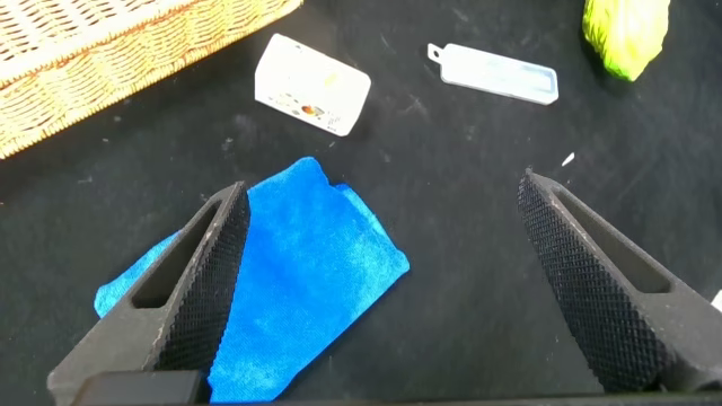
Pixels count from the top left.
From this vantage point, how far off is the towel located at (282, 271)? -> Roughly 9.1 in.
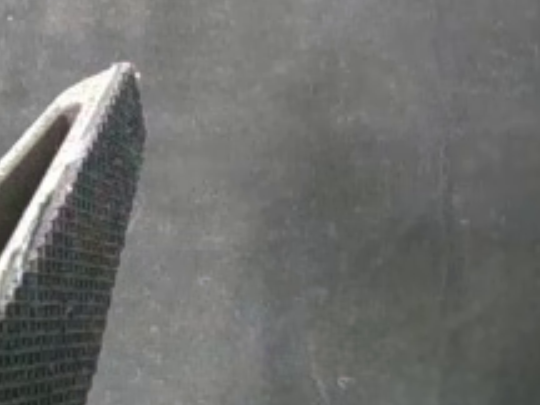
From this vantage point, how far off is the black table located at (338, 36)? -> Roughly 8.4 in.
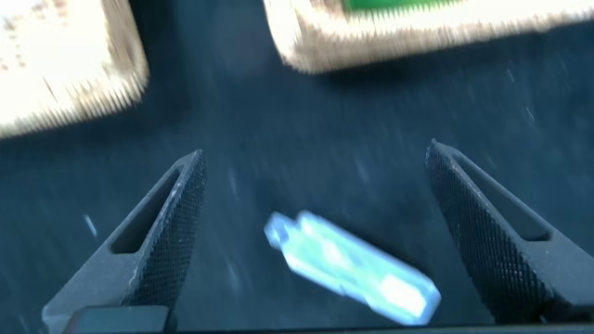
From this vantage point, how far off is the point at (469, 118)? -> Roughly 9.6 in.
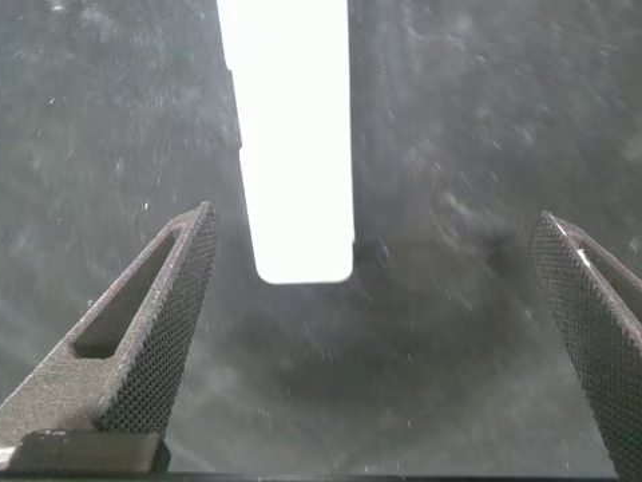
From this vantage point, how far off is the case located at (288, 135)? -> Roughly 5.7 in.
